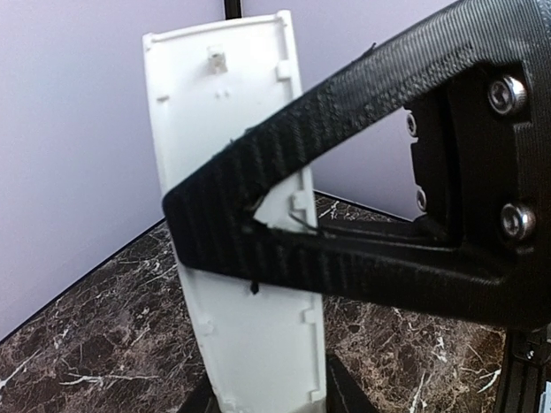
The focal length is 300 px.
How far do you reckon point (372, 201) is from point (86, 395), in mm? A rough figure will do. ~702 millimeters
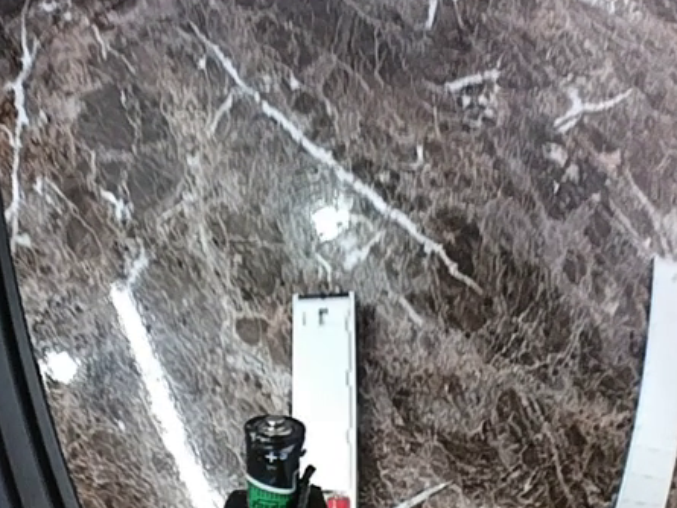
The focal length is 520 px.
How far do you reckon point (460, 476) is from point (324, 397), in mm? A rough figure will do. ~78 millimeters
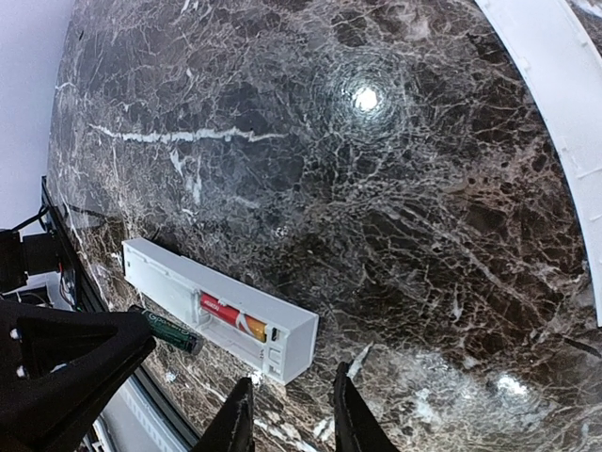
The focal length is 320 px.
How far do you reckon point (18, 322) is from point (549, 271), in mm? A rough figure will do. ~205 millimeters
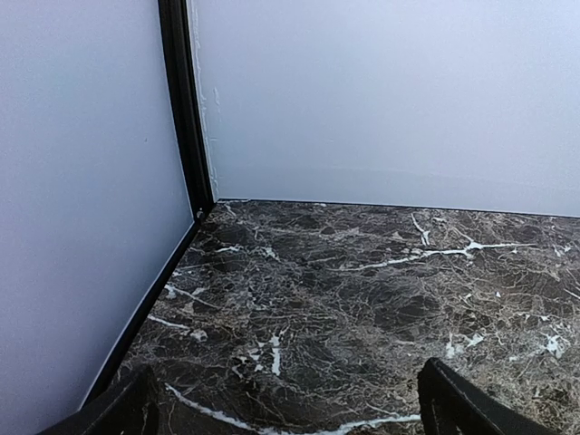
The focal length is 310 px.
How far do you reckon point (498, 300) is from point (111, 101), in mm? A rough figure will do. ~452 millimeters
